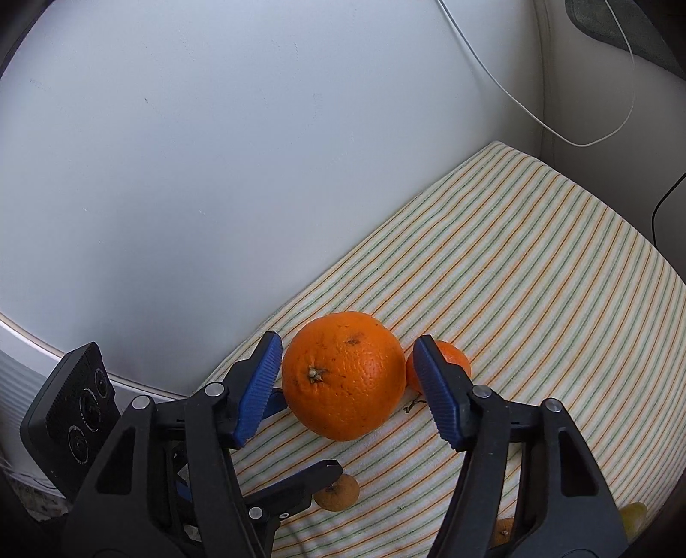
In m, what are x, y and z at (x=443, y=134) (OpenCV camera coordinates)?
(0.084, -0.117, 0.193)

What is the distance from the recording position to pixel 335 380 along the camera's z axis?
10.7 cm

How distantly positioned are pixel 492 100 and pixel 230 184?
0.254m

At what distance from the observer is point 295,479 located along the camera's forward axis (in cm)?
8.9

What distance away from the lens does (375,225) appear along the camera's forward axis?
0.721 feet

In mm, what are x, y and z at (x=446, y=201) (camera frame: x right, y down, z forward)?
(83, -56, 198)

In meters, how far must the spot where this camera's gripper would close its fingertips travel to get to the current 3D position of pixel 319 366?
0.022

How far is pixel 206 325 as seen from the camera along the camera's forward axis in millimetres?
189

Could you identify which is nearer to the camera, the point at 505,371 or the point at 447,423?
the point at 447,423

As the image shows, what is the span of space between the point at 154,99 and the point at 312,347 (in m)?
0.147

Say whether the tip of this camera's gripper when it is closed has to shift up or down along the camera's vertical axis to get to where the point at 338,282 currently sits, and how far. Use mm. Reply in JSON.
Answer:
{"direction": "up", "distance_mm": 28}

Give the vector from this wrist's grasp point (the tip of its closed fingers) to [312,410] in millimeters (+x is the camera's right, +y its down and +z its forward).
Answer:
(-16, 27, -21)

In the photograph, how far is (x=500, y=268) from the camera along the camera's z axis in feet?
0.504

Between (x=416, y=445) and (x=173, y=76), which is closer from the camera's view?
(x=173, y=76)

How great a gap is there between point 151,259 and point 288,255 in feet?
0.324

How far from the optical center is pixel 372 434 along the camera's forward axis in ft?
0.443

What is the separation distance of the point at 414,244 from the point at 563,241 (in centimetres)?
11.6

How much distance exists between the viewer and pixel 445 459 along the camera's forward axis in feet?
0.366

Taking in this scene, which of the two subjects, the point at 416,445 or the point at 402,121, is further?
the point at 402,121

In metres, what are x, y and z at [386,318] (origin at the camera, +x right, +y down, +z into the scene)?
(0.028, 0.031, 0.173)

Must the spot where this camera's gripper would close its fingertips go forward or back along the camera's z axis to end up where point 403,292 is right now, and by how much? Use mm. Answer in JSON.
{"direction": "forward", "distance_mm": 47}

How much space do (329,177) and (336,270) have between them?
0.074 metres

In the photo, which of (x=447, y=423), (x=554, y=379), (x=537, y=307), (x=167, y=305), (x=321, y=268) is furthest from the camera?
(x=321, y=268)

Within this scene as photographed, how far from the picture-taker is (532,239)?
0.497 feet

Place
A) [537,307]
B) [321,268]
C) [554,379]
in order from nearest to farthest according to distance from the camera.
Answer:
[554,379] < [537,307] < [321,268]

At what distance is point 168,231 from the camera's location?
0.427 ft

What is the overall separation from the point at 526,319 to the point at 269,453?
0.629 feet
